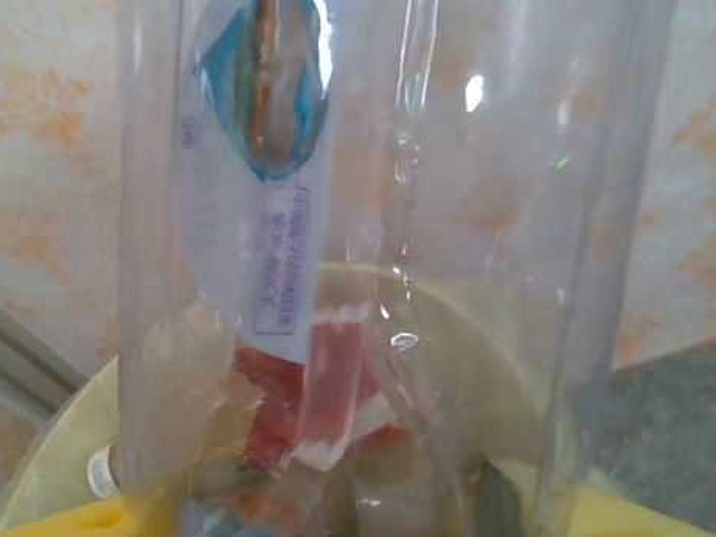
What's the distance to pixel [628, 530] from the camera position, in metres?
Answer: 0.072 metres
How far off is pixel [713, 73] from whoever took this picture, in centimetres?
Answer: 36.6 centimetres
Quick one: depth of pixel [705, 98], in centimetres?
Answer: 37.8 centimetres
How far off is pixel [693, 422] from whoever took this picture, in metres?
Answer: 0.496 metres
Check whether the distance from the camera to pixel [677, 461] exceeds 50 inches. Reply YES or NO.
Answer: NO
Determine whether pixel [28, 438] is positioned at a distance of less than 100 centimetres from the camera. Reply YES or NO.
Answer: YES
